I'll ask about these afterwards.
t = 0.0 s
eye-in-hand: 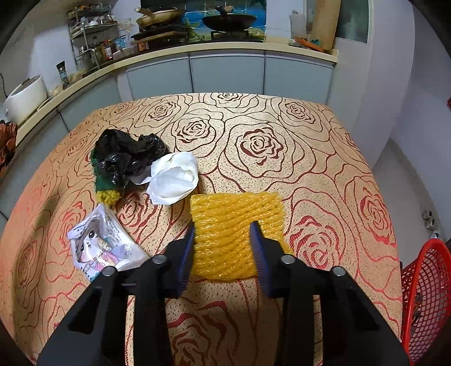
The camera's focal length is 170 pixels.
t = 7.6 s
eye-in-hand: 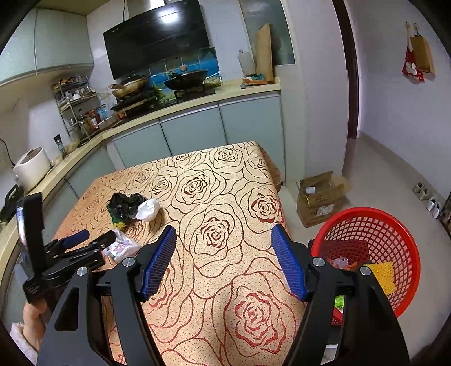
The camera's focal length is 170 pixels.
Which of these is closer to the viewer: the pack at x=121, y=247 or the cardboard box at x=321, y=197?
The pack.
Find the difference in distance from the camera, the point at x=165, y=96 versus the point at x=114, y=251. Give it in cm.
~109.1 cm.
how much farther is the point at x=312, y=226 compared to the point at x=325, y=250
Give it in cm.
~72.5 cm.
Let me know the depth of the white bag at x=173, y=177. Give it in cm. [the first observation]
~11.7 cm.
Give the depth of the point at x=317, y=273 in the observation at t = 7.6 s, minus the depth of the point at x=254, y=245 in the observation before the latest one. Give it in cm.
-3.6 cm.
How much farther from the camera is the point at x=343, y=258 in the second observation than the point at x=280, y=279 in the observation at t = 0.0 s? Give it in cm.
19.9 cm.
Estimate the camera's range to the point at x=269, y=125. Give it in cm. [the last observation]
~102.0 cm.
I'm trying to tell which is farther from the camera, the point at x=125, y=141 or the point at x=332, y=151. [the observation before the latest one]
The point at x=332, y=151.
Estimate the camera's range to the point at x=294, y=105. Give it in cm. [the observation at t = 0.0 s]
~29.7 cm.
